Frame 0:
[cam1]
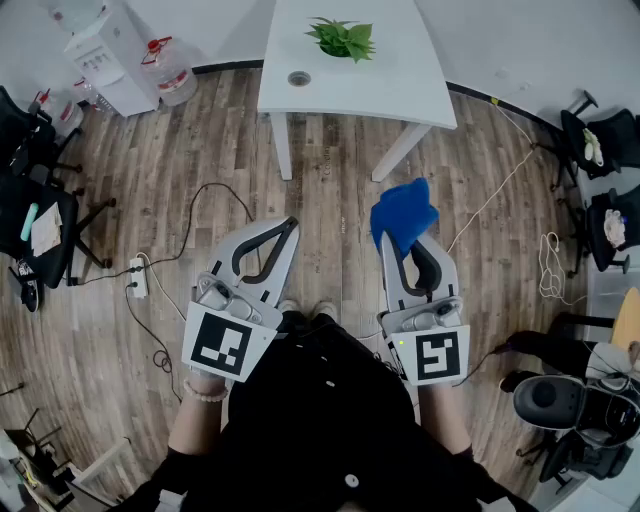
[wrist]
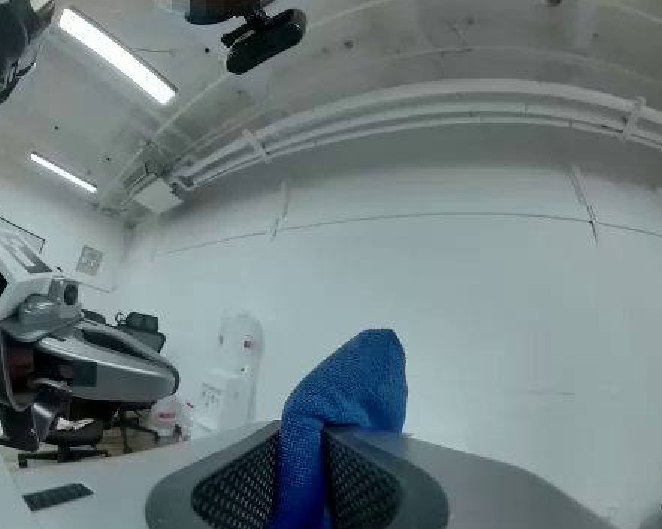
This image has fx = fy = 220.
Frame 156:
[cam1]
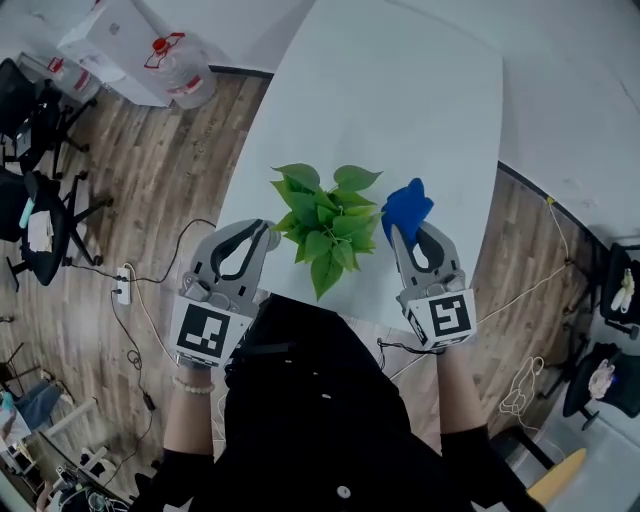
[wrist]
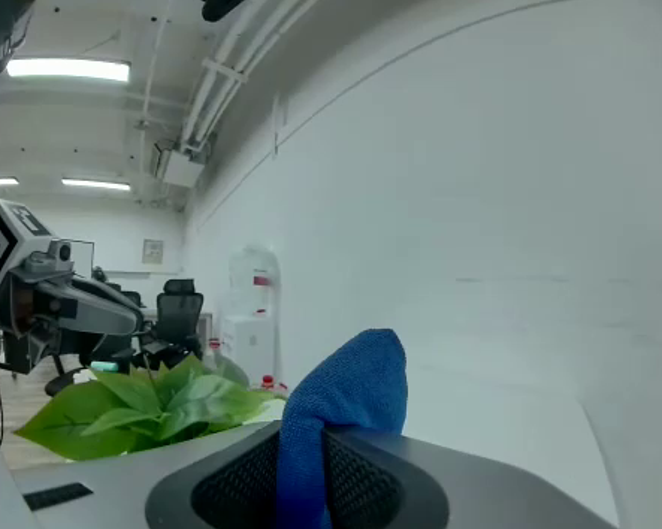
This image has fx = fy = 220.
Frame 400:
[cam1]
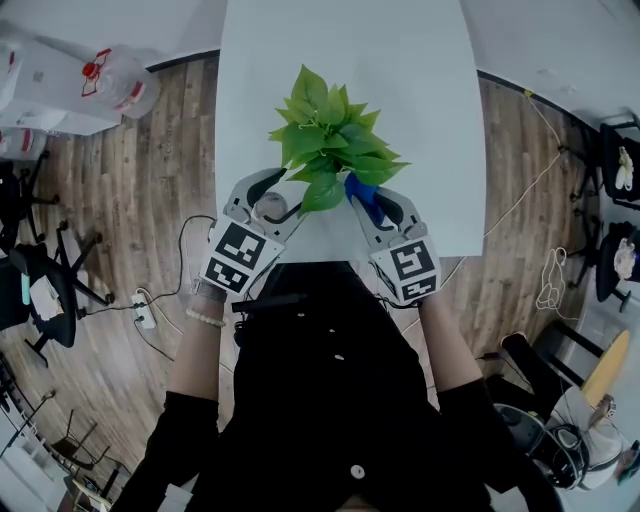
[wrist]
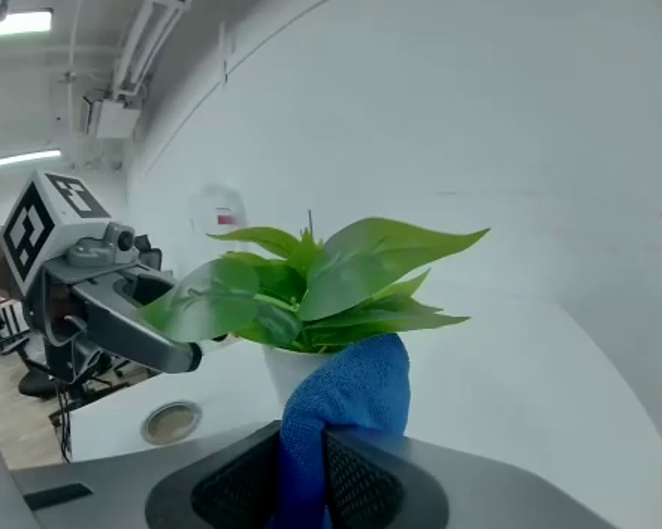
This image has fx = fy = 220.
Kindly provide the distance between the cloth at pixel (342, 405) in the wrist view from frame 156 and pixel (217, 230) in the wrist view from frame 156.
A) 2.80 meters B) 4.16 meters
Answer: A
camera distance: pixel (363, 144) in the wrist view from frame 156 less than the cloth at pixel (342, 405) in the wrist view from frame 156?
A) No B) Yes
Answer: A
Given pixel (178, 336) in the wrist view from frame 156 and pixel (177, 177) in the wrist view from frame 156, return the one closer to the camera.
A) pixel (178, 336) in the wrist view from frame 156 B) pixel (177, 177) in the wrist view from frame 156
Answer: A
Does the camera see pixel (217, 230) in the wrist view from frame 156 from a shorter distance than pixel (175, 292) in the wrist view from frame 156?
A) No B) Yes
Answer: A
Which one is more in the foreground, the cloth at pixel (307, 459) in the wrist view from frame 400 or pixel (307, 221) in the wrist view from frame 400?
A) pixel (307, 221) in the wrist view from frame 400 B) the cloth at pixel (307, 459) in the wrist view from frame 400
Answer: B
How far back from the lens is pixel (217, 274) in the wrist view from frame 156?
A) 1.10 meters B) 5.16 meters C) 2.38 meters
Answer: C
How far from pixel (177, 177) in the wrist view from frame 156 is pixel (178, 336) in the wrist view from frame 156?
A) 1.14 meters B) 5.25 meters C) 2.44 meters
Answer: C
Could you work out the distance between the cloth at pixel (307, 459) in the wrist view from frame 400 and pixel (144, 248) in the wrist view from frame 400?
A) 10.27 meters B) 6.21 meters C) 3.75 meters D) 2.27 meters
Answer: D
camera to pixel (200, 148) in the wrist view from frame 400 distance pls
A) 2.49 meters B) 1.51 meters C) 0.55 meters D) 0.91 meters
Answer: B
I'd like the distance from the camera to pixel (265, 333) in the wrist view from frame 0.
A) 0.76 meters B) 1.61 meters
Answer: B
